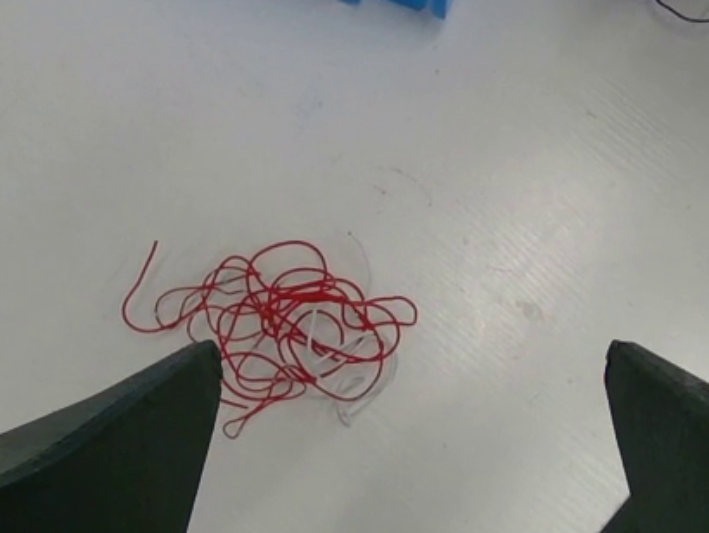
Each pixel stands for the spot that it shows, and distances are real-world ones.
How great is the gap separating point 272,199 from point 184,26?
0.128 meters

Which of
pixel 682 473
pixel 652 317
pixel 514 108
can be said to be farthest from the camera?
pixel 514 108

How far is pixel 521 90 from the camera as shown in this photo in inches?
16.79

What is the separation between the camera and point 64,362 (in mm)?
420

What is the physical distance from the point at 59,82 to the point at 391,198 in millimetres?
223

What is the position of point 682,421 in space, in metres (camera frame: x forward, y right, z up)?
(0.102, 0.052, -0.024)

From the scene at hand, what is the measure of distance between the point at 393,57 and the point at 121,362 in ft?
0.825

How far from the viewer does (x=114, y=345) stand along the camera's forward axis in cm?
41.9

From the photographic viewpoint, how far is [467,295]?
409 mm

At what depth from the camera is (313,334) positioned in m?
0.412

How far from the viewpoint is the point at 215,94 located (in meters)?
0.439

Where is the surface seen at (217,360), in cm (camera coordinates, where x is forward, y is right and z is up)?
(15.3, -3.0, -2.1)

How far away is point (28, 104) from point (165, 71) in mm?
87

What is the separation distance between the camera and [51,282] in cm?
42.8

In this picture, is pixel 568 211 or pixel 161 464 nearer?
pixel 161 464

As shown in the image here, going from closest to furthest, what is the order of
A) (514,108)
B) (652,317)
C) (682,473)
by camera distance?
(682,473), (652,317), (514,108)

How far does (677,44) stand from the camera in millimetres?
424

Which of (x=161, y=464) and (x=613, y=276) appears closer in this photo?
(x=161, y=464)

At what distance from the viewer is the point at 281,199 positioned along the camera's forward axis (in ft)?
1.399

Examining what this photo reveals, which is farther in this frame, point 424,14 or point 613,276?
point 424,14

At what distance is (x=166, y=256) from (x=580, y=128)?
26.9 cm

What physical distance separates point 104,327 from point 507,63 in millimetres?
299

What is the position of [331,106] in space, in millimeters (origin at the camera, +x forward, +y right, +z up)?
(433, -14, 101)
